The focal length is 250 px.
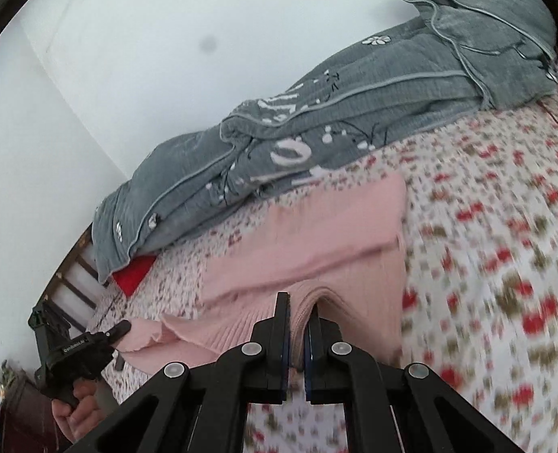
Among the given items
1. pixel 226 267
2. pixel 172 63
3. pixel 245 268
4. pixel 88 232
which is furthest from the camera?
pixel 88 232

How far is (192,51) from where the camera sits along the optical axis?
0.729 m

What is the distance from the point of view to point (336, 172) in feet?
1.753

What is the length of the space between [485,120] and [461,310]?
405 mm

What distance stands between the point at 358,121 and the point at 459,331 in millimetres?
446

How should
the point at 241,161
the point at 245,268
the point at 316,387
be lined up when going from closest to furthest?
the point at 316,387, the point at 245,268, the point at 241,161

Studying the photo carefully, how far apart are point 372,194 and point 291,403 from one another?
0.307 metres

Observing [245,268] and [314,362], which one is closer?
[314,362]

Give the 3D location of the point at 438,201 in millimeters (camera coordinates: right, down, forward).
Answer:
(213, -35, 284)

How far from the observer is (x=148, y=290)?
793 millimetres

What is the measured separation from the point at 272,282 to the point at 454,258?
0.810 ft

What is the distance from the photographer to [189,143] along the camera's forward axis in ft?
2.472

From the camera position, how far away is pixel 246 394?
64mm

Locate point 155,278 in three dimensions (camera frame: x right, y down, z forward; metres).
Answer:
(-0.461, 0.189, 0.829)

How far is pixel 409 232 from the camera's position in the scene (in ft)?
0.928

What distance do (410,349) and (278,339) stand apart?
16.8 centimetres

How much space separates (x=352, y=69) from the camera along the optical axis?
495 millimetres

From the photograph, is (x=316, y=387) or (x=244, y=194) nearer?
(x=316, y=387)

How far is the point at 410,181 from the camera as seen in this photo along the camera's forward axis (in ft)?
1.167

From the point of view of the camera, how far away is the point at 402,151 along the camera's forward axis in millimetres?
433

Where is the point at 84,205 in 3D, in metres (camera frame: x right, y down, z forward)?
(-1.014, -0.120, 1.002)

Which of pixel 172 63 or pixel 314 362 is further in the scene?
pixel 172 63

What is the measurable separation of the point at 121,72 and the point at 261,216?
39.19 inches
